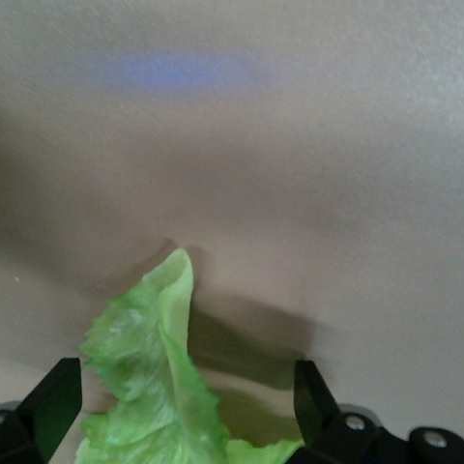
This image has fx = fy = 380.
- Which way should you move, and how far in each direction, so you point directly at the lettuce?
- left 0.9 cm and down 0.8 cm
